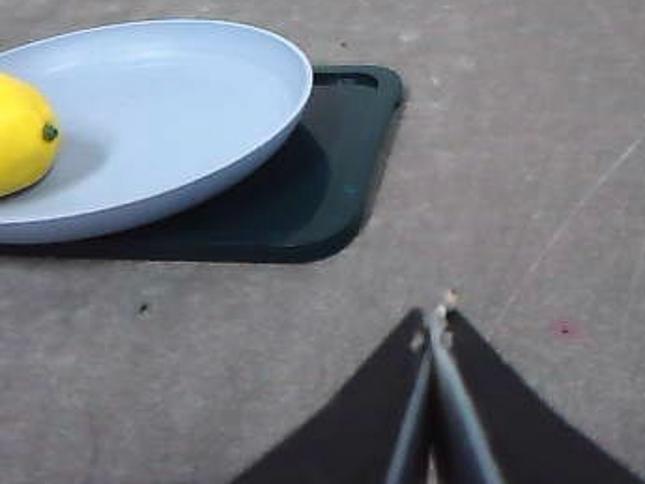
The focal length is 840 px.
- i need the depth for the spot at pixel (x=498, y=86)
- 44.5 centimeters
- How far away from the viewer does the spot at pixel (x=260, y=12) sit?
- 56.8 centimeters
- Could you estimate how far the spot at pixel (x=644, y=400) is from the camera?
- 26.6 centimeters
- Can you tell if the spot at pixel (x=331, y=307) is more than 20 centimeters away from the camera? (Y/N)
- Y
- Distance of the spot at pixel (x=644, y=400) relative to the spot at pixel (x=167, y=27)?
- 33.6 centimeters
